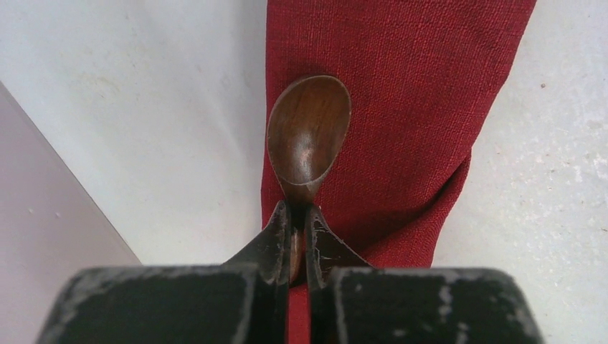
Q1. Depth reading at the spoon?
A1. 12.1 centimeters

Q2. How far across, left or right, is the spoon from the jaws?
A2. 0.3 centimeters right

